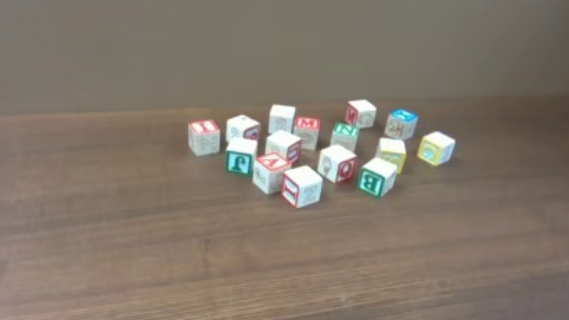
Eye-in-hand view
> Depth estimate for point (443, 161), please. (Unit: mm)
The depth is 576 mm.
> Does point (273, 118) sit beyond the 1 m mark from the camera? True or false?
False.
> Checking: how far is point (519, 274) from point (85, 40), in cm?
About 55.4 cm.
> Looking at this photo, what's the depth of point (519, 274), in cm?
It's 41.4 cm away.
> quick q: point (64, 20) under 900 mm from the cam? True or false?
True.
